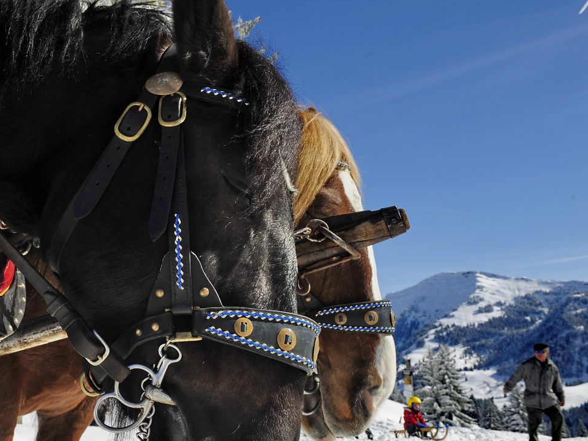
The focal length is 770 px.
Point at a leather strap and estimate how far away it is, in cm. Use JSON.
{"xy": [102, 168], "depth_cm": 110.6}
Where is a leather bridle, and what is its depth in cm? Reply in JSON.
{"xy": [180, 266], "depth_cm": 106.8}
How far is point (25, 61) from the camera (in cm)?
115.1
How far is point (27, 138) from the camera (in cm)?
115.6
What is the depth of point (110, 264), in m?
1.09
